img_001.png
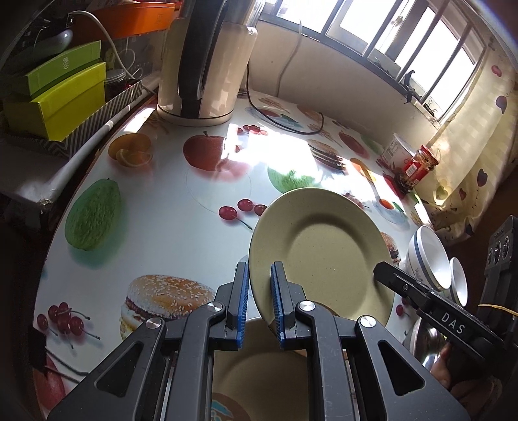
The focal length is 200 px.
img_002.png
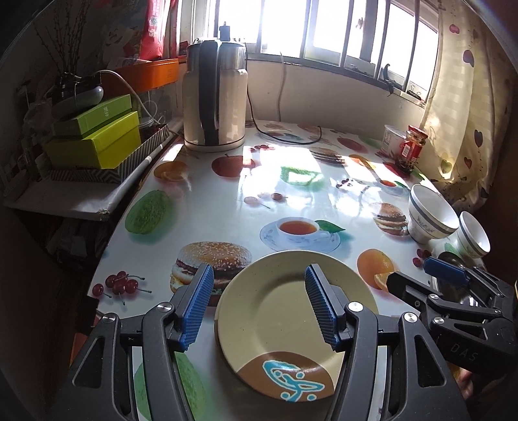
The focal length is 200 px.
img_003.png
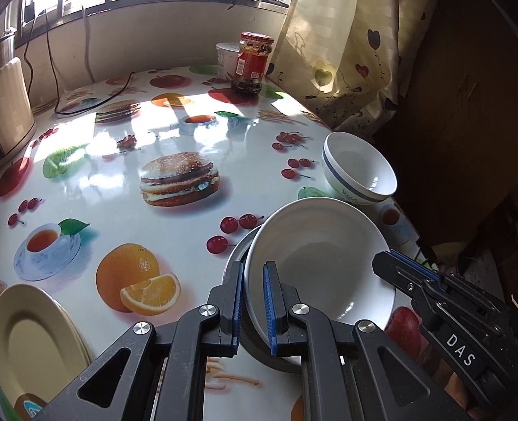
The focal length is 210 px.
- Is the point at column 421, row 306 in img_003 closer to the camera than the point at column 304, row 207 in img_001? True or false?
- True
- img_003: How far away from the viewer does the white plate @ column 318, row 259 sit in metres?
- 0.156m
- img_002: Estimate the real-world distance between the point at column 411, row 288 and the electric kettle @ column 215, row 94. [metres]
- 0.344m
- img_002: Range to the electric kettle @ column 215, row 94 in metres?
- 0.267m
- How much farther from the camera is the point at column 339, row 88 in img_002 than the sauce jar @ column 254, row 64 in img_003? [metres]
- 0.183m
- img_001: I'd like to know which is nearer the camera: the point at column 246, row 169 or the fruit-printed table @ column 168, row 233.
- The fruit-printed table @ column 168, row 233
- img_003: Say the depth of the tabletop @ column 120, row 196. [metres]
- 0.198m
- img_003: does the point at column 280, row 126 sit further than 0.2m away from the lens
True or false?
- True
